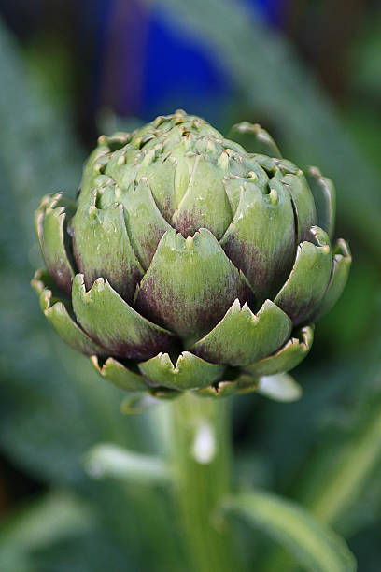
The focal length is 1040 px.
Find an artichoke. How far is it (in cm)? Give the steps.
Location: (189, 260)
Edges: (37, 271), (348, 251)
Apparent span = sqrt((348 - 37)^2 + (271 - 251)^2) = 312 px
Actual span ≈ 9.5 cm
Depth = focal length * actual span / apparent span = 1040 * 9.5 / 312 = 31.7 cm
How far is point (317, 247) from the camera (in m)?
0.32
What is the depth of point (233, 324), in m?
0.31
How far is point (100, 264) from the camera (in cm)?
31.7
